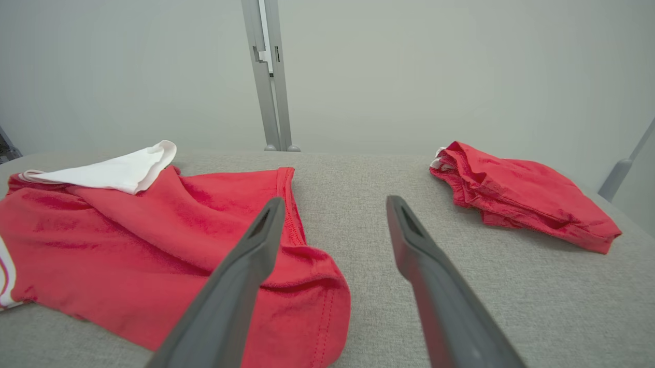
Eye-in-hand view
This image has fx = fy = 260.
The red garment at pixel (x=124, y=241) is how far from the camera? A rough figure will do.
24 cm.
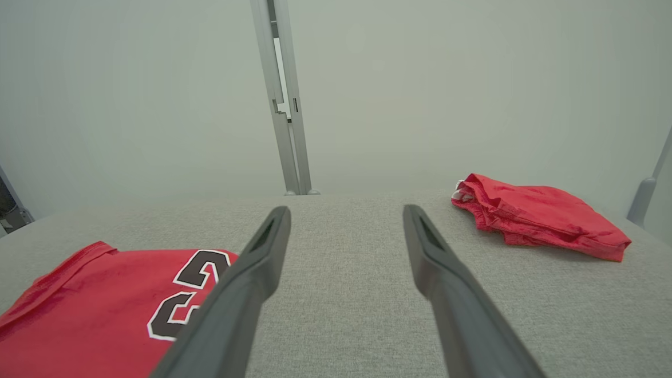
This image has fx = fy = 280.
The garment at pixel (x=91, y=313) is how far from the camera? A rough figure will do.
23 cm.
